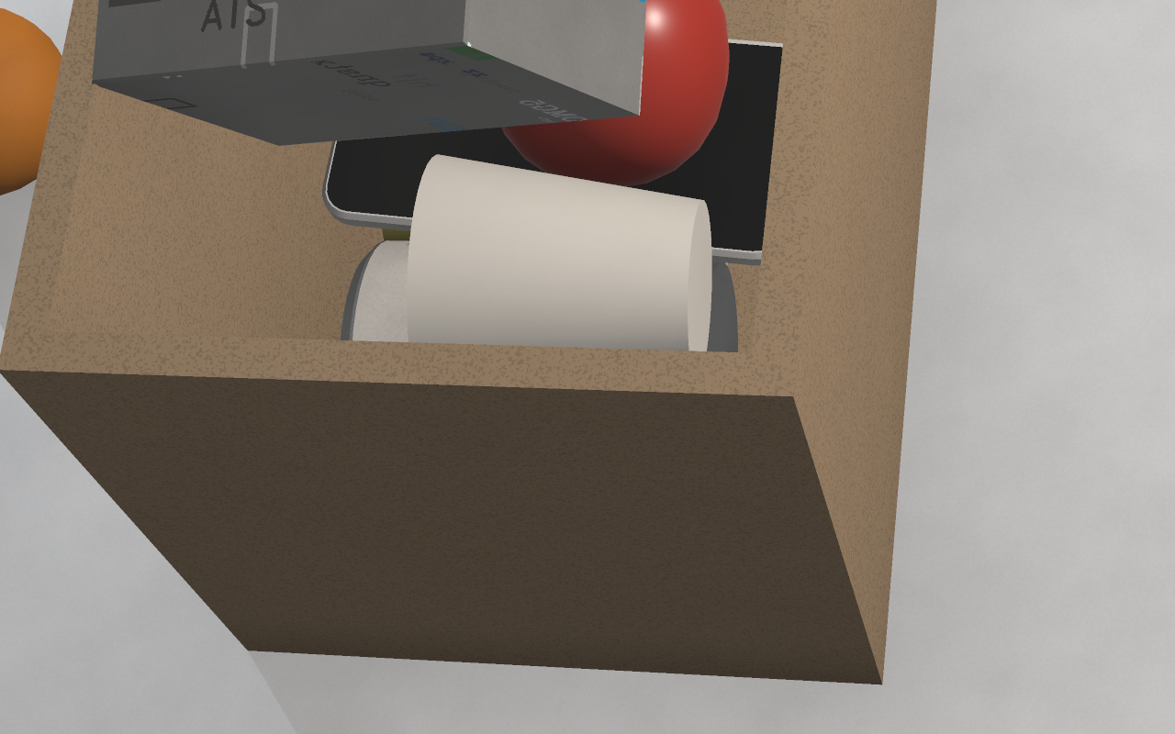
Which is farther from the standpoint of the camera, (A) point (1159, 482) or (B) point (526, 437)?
(A) point (1159, 482)

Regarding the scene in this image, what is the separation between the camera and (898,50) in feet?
2.943

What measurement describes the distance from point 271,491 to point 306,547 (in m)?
0.043

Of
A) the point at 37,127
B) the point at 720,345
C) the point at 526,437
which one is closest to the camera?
the point at 526,437

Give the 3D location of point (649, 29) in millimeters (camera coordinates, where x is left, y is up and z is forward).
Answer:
(-17, 94, 843)

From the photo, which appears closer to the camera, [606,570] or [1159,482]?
[606,570]

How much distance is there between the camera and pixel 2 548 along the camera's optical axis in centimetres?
98.2

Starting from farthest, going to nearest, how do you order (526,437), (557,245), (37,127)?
(37,127)
(557,245)
(526,437)

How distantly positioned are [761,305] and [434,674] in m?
0.256

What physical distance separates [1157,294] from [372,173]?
24.7cm

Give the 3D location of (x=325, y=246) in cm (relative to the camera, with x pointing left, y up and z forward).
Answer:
(8.5, 3.9, 98.2)

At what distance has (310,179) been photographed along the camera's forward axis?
964mm

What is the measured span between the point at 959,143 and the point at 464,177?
206mm

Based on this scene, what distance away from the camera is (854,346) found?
0.818 m

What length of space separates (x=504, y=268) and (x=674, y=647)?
0.459 feet

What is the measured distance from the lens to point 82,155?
77.5 centimetres

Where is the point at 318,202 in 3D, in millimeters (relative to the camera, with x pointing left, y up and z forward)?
(86, 53, 973)

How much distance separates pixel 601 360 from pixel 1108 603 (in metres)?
0.248

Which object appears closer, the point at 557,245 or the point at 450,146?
the point at 557,245

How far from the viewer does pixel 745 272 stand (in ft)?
3.181

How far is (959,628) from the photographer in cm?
91.2

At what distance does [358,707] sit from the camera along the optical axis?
0.937 meters

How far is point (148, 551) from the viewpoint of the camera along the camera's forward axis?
97.2 cm
